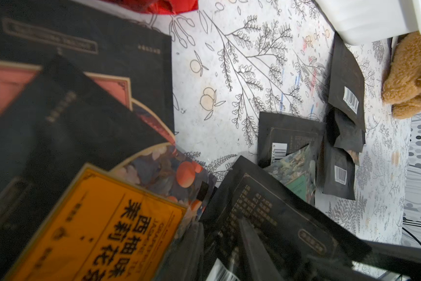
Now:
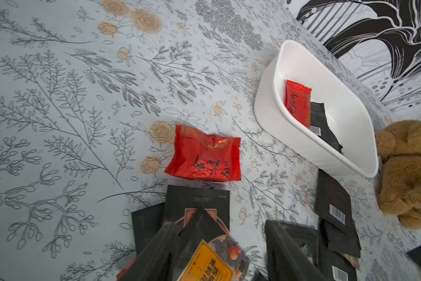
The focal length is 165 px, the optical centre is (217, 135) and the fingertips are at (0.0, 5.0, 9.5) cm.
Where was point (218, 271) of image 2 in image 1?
[150, 221]
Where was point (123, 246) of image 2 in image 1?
out of view
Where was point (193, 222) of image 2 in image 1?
[28, 113]
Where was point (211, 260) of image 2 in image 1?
[128, 206]
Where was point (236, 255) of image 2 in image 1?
[192, 178]
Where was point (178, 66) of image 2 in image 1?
out of view
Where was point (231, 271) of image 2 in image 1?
[183, 208]
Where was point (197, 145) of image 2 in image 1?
out of view
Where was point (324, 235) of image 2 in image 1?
[333, 129]
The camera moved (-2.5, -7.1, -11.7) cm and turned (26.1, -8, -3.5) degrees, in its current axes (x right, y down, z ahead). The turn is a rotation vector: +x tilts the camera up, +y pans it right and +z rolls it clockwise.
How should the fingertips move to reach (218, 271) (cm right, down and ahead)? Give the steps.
In image 1: (150, 221)
Lens distortion: small
Corrected for the turn = (150, 221) rotated by (-26.1, 8, 3.5) degrees = (142, 340)
Disparity in x = 142 − 218 = -76 px
Pixels from centre = 142 − 217 = -75 px
Depth = (focal length × move right − pixels from centre × move ahead) / disparity = (165 × (-2.5) − (-75) × (-11.7)) / (-76) = (-412.5 − 877.5) / (-76) = -1290 / (-76) = 17.0 cm
Right of the camera ≈ 0.0 cm
Down from the camera ≈ 13.1 cm
Offset = (right, down, depth) − fingertips = (0.0, 13.1, 17.0) − (0.0, 5.0, 9.5) = (0.0, 8.1, 7.5) cm
If I closed now, would that point be between the fingertips? no
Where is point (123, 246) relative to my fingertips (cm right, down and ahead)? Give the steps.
In image 1: out of view, so can't triangulate
Depth ≈ 15.3 cm
Right of the camera ≈ -8.8 cm
Down from the camera ≈ 9.7 cm
Offset = (right, down, depth) − fingertips = (-8.8, 9.7, 15.3) − (0.0, 5.0, 9.5) = (-8.8, 4.7, 5.8) cm
If I closed now, would that point be between the fingertips? no
